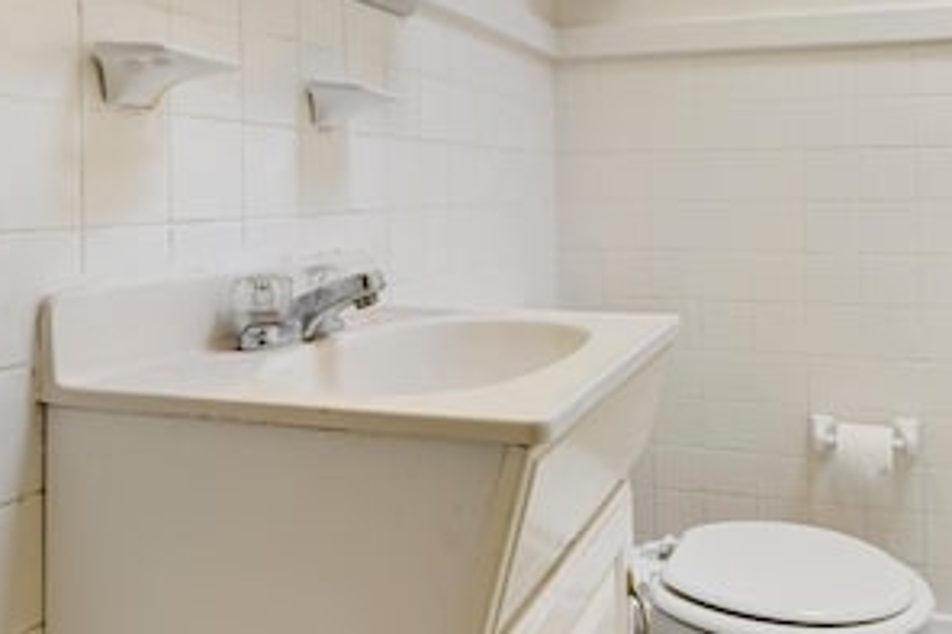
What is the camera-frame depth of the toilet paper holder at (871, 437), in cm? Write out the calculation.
Opposite edges: (808, 435), (920, 441)
Physical size parallel to the image plane ≈ 23.7 cm
Size in the image = √((920 - 808)² + (441 - 435)²) = 112 px
Focal length ≈ 900 px
Depth = focal length × physical size / size in the image = 900 × 23.7 / 112 = 190.4 cm
